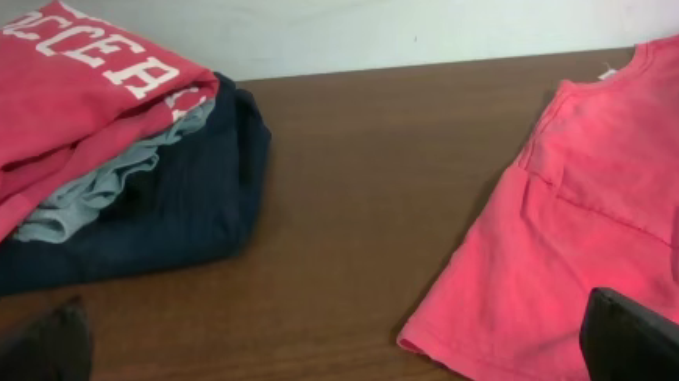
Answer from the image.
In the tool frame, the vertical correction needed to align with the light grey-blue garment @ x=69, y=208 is 10.7 cm down.
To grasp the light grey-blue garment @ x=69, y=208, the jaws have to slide left.
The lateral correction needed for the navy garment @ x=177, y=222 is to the left.
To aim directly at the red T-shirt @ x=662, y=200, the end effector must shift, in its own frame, down.
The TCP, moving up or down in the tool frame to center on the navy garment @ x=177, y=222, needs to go 12.6 cm down.
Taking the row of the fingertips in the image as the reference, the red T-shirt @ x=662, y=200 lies above it.
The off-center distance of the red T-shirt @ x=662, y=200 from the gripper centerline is 24.2 cm right.
